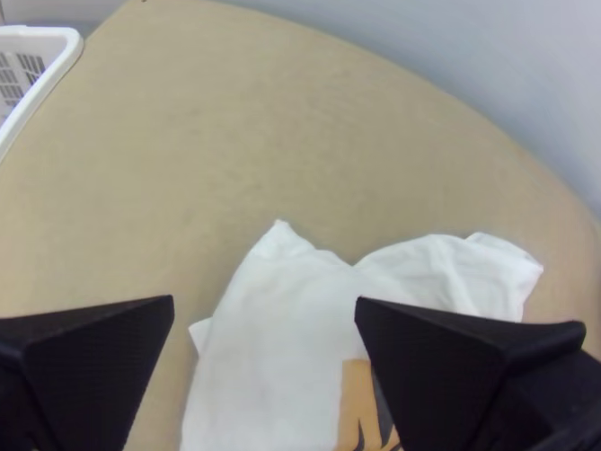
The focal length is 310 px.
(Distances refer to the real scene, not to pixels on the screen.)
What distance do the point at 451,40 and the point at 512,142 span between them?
0.182 m

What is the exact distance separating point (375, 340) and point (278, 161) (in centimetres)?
18.9

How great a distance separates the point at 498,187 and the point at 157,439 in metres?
0.434

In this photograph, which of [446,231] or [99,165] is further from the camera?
[446,231]

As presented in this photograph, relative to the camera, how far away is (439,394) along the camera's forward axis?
0.062 m

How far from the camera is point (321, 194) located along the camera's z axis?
10.09 inches

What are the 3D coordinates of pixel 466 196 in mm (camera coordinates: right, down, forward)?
(185, -32, 308)

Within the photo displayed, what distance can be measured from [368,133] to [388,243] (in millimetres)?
113

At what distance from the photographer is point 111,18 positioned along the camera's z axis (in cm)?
27.2

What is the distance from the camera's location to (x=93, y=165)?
21.1 cm

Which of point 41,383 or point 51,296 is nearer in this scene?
point 41,383

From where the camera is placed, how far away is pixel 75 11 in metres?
0.317

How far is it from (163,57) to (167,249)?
0.683 ft

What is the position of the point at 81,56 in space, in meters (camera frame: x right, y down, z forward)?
(-0.237, -0.193, 0.243)

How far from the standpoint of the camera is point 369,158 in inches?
11.19

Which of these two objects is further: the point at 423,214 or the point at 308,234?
the point at 423,214

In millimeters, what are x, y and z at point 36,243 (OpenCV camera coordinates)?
(-204, 15, 176)

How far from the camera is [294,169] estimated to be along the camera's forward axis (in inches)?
10.13

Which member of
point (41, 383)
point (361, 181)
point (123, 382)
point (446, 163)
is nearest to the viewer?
point (41, 383)

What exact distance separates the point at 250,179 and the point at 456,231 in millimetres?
208

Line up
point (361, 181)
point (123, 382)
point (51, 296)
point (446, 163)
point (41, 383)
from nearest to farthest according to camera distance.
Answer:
point (41, 383), point (123, 382), point (51, 296), point (361, 181), point (446, 163)

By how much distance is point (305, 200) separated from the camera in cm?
25.1

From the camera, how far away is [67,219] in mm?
191
